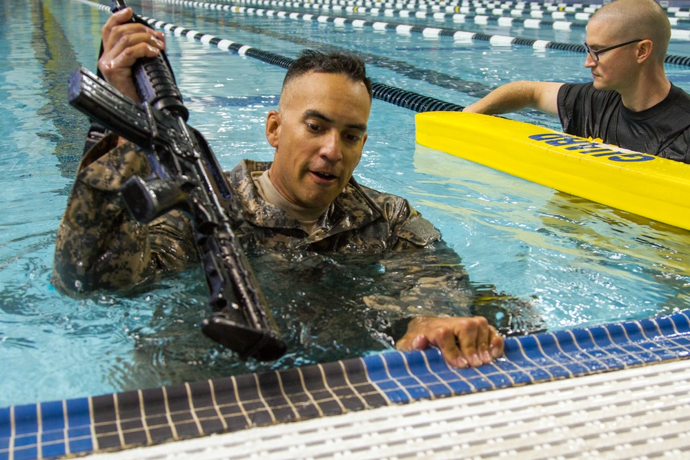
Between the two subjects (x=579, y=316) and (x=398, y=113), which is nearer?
(x=579, y=316)

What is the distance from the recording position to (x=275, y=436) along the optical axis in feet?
5.04

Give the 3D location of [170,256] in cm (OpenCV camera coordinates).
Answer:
(-53, 8, 216)

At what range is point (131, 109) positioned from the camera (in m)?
1.66

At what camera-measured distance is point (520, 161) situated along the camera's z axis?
4.42 m

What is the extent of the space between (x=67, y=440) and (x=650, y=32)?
365cm

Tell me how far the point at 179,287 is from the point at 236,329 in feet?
2.84

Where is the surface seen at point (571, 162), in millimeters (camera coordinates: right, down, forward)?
(1279, -382, 4047)

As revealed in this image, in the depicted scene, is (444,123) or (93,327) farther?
(444,123)

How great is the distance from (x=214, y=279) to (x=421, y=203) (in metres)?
2.51

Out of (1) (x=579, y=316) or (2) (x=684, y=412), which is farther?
(1) (x=579, y=316)

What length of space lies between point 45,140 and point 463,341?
3856 millimetres

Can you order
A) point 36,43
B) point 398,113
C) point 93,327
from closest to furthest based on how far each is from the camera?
point 93,327 → point 398,113 → point 36,43

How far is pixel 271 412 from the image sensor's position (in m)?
1.61

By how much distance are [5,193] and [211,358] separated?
2.36 metres

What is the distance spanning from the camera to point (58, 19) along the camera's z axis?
13477 mm

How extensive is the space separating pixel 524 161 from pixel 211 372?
3.02 m

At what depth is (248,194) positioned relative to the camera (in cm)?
239

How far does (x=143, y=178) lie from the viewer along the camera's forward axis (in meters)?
1.81

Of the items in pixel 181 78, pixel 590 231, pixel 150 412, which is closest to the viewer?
pixel 150 412

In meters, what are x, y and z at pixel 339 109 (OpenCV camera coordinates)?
(-0.02, -0.37, 2.21)

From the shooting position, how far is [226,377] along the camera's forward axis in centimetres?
170

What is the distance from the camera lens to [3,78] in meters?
7.12
